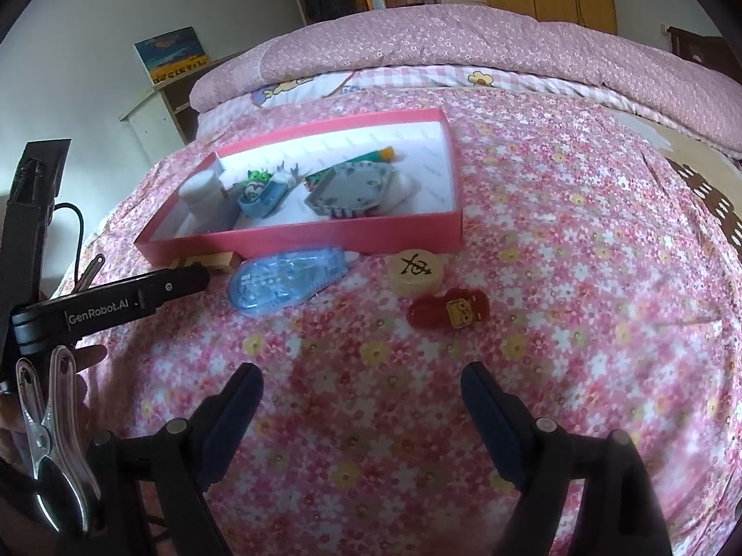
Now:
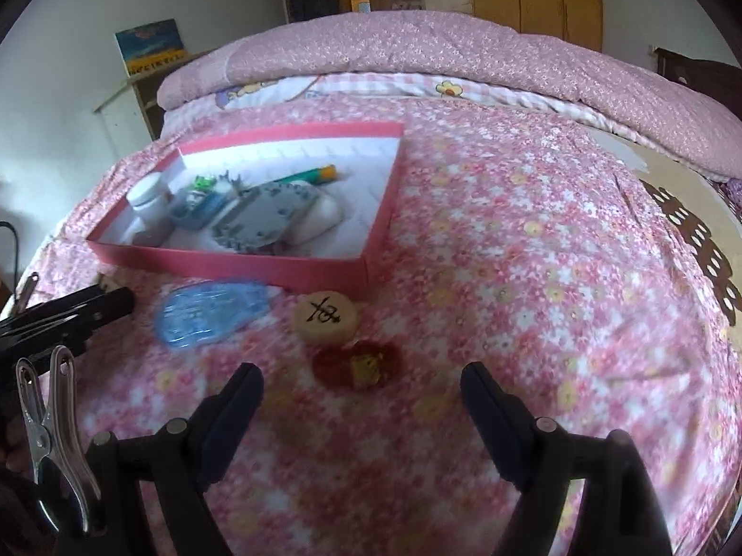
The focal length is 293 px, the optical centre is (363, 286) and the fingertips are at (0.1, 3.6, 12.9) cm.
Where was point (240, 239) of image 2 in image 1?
[341, 206]
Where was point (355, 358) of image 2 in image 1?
[451, 302]
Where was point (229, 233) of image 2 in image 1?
[326, 203]
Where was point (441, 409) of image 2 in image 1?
[524, 346]
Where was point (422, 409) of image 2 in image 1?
[508, 348]
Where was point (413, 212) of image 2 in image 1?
[473, 187]
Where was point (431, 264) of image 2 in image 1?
[497, 229]
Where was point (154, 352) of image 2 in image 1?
[237, 321]
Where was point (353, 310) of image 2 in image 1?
[440, 265]
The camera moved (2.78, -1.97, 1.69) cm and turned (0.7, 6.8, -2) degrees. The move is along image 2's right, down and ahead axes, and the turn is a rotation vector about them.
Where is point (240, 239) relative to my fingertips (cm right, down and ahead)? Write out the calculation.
In image 1: (341, 206)
Lens distortion: too large to triangulate
Depth ≈ 14.5 cm
Right of the camera ≈ -6.5 cm
Down from the camera ≈ -2.5 cm
From the fingertips = (right, down, depth) − fingertips = (-6.5, -2.5, 14.5) − (0.1, 3.6, 12.9) = (-6.6, -6.1, 1.6) cm
Would closing now pinch that exact spot? no
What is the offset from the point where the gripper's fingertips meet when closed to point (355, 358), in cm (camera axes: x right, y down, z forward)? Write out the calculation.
In image 1: (451, 302)
Lens distortion: small
Without the rotation = (451, 302) rotated by (-0.7, -6.8, 2) degrees = (414, 307)
Parallax in x = 414 − 355 = 59 px
Pixels from centre = 414 − 363 = 51 px
Depth = (focal length × move right − pixels from centre × move ahead) ÷ parallax = (293 × 2.78 − 51 × 1.69) ÷ 59 = (814.54 − 86.19) ÷ 59 = 728.35 ÷ 59 = 12.3 cm
Right of the camera = (x − centre x) × depth ÷ focal length = (355 − 363) × 12.3 ÷ 293 = -0.3 cm
Down from the camera = (y − centre y) × depth ÷ focal length = (358 − 286) × 12.3 ÷ 293 = 3.0 cm
From the fingertips = (right, down, depth) − fingertips = (-0.3, 3.0, 12.3) − (0.1, 3.6, 12.9) = (-0.4, -0.6, -0.6) cm
Would closing now pinch that exact spot? yes
